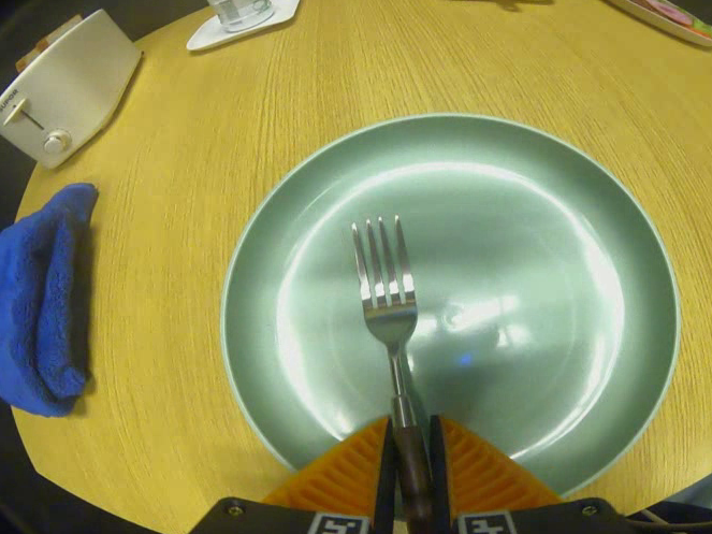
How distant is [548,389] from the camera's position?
12.2 cm

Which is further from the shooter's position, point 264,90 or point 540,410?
point 264,90

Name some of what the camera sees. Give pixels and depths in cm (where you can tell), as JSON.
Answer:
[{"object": "fork", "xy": [387, 289], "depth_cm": 14.9}, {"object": "white toaster", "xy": [61, 90]}, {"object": "blue cloth", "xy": [34, 300]}, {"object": "pale green plate", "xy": [582, 208], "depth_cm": 13.7}]

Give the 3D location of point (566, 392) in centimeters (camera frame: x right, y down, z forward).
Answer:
(8.8, 6.3, 11.9)

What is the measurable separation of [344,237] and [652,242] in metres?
0.144

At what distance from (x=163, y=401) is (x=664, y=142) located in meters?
0.373

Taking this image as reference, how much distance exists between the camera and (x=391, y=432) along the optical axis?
0.402ft

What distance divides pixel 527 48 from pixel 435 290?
24.9 centimetres

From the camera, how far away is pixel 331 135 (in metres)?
0.196

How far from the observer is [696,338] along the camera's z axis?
0.111 meters

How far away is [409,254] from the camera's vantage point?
153mm

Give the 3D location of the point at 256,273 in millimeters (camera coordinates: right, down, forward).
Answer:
(-45, 3, 152)

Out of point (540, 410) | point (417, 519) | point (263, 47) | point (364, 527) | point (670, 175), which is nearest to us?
point (364, 527)

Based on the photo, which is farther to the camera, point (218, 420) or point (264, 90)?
point (264, 90)

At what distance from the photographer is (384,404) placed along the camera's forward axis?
13.5cm

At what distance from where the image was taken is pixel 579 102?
174mm

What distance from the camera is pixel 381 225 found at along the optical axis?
0.521ft

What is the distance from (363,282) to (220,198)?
11.2 centimetres
